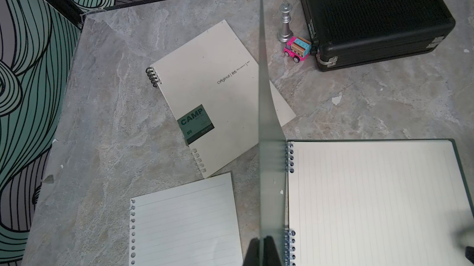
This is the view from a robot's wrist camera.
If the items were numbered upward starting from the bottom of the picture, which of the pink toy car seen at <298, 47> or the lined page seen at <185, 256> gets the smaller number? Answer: The lined page.
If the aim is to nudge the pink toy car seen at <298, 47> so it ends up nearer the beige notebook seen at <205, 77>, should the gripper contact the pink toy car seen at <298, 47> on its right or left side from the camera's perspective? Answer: Right.
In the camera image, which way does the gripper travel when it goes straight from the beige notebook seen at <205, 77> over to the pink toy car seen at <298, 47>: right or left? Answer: Right.
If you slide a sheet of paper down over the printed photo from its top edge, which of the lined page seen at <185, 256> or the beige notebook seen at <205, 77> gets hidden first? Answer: The beige notebook.
